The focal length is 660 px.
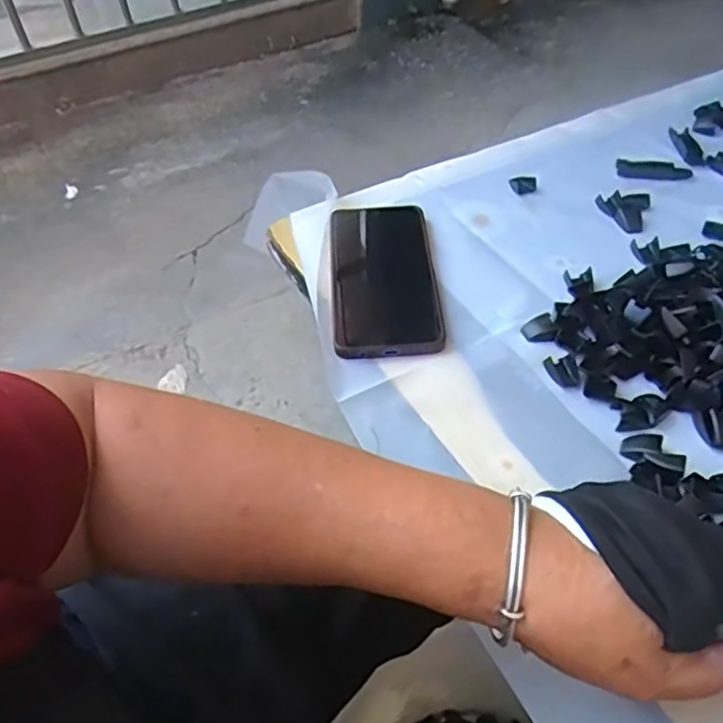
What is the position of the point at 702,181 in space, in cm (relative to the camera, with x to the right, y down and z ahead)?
(30.1, -15.8, 57.5)

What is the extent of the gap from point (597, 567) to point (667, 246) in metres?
0.336

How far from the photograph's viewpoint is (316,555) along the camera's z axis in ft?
0.908

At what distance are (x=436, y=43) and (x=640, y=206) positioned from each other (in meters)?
1.413

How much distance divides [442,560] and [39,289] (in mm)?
1188

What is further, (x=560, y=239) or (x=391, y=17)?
(x=391, y=17)

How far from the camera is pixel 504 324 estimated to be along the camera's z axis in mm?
464

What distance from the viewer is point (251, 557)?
282 mm

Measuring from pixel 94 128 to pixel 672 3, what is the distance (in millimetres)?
1700

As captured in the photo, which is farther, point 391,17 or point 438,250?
point 391,17

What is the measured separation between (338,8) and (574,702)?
1760mm

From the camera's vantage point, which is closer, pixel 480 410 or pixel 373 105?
pixel 480 410

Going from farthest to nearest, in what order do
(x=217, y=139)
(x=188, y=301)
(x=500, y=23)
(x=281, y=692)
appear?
(x=500, y=23) → (x=217, y=139) → (x=188, y=301) → (x=281, y=692)

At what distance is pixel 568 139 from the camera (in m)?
0.626

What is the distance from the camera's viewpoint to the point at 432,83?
1.594m

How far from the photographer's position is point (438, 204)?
568mm

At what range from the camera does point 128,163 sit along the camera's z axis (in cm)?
141.7

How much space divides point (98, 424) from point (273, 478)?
0.255 ft

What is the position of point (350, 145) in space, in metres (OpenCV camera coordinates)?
(-0.025, -0.495, 1.497)

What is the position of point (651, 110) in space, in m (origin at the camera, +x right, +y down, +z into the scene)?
(0.289, -0.250, 0.650)

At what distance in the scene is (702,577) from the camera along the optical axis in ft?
0.820

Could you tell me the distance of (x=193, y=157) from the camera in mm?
1442

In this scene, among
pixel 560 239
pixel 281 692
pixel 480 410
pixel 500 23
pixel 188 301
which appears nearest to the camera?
pixel 281 692
